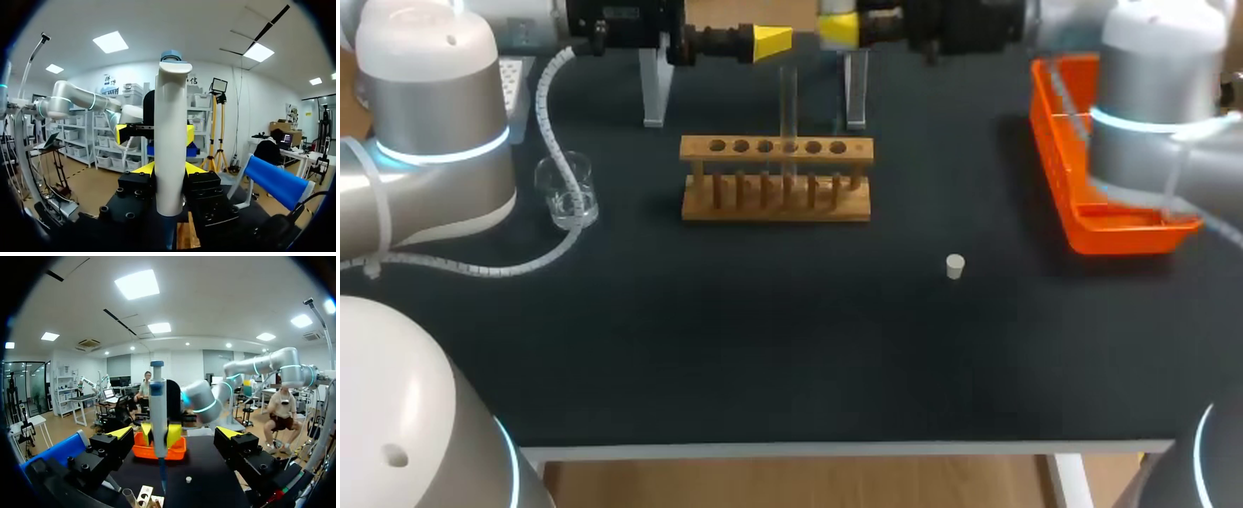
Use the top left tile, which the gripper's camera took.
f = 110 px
farther item, the surface at [147, 36] vs the surface at [115, 157]	surface at [115, 157]
farther item, the surface at [83, 102] vs the surface at [145, 74]	surface at [145, 74]
farther item, the surface at [113, 167] vs the surface at [225, 130]	surface at [225, 130]
point-to-point distance the surface at [147, 36]–the surface at [83, 102] (feet)	6.0
the surface at [145, 74]–the surface at [115, 157] distance (feet)	6.5
the surface at [246, 82] observed depth (feet)	7.5
3D distance between the surface at [113, 167] and the surface at [246, 82] (feet)	12.5
